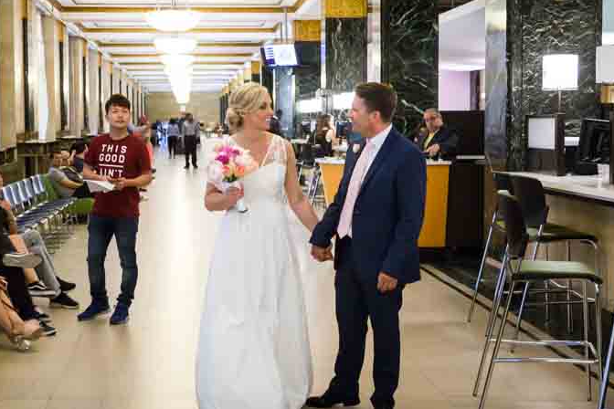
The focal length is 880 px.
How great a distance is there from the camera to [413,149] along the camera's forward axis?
3.80 metres

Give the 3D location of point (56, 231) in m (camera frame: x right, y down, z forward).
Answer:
(-3.17, 0.34, 10.99)

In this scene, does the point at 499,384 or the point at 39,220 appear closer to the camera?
the point at 499,384

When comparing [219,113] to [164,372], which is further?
[219,113]

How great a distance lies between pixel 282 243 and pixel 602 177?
3.52 m

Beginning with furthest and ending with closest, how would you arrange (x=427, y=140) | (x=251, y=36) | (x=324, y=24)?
1. (x=251, y=36)
2. (x=324, y=24)
3. (x=427, y=140)

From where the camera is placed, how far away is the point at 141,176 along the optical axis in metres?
6.02

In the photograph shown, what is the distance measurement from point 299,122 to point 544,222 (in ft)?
56.0

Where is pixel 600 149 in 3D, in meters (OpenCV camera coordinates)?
(2.25, -0.43, 6.90)

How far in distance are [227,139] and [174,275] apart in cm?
409

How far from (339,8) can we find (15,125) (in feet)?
20.7

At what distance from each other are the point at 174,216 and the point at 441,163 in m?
5.07

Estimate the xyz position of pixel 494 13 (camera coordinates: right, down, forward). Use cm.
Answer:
(168, -172, 798)

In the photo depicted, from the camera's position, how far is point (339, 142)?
621 inches

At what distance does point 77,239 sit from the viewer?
10461 mm

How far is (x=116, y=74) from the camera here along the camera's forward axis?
36.3 m

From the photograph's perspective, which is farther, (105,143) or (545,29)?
(545,29)

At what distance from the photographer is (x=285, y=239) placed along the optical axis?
4025mm

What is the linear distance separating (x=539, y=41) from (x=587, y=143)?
1.27 metres

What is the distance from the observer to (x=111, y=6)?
19.5 m

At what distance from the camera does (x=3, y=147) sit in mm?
12619

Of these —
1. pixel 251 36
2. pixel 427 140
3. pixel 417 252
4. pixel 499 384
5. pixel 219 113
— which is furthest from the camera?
pixel 219 113

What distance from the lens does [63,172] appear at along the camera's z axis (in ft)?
35.1
